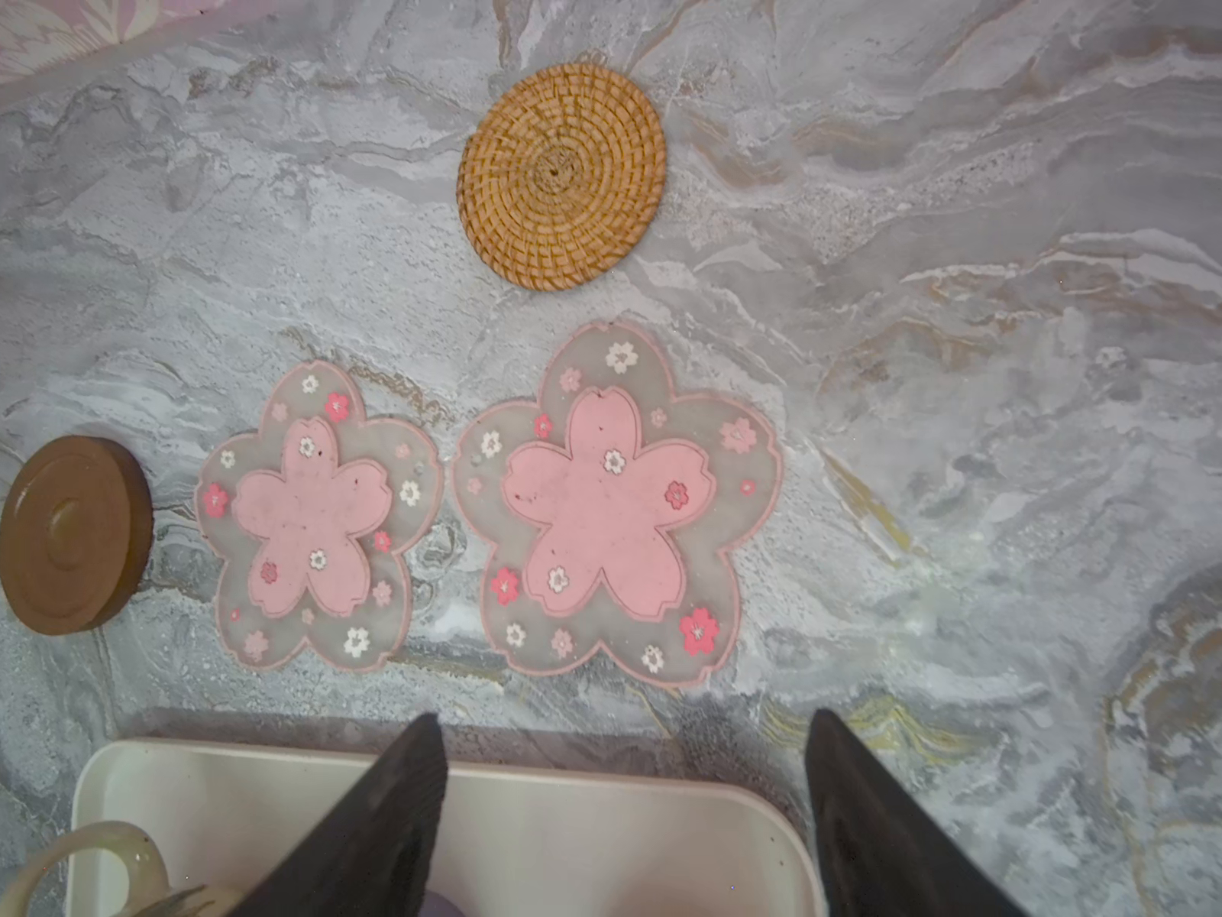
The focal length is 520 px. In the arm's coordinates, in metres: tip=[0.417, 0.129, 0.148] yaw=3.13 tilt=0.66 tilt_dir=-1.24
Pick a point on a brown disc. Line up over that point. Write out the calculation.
Brown disc: pixel (79, 504)
Spot straight below the gripper: (691, 620)
Offset right in the image ~ -0.360 m
Offset up in the image ~ 0.052 m
Image right, in the arm's axes = (cos(yaw), sin(yaw)) = (cos(3.13), sin(3.13)) = (-1.000, 0.012)
Image up, in the arm's axes = (-sin(yaw), cos(yaw)) = (-0.012, -1.000)
Move = offset right * image right + offset up * image up = -0.360 * (-1.000, 0.012) + 0.052 * (-0.012, -1.000) = (0.359, -0.056) m
Goal = tip + move = (0.417, 0.129) + (0.359, -0.056) = (0.776, 0.073) m
Distance to move = sqrt(0.359**2 + (-0.056)**2) = 0.363 m
Already lined up (within 0.02 m)? 0.363 >= 0.02, so no
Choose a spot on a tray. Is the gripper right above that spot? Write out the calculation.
Tray: pixel (552, 842)
Spot straight below the gripper: (691, 620)
Offset right in the image ~ -0.063 m
Offset up in the image ~ -0.091 m
Image right, in the arm's axes = (cos(yaw), sin(yaw)) = (cos(3.13), sin(3.13)) = (-1.000, 0.012)
Image up, in the arm's axes = (-sin(yaw), cos(yaw)) = (-0.012, -1.000)
Move = offset right * image right + offset up * image up = -0.063 * (-1.000, 0.012) + (-0.091) * (-0.012, -1.000) = (0.064, 0.090) m
Goal = tip + move = (0.417, 0.129) + (0.064, 0.090) = (0.481, 0.219) m
Distance to move = sqrt(0.064**2 + 0.090**2) = 0.110 m
Lined up (within 0.02 m)? 0.110 >= 0.02, so no
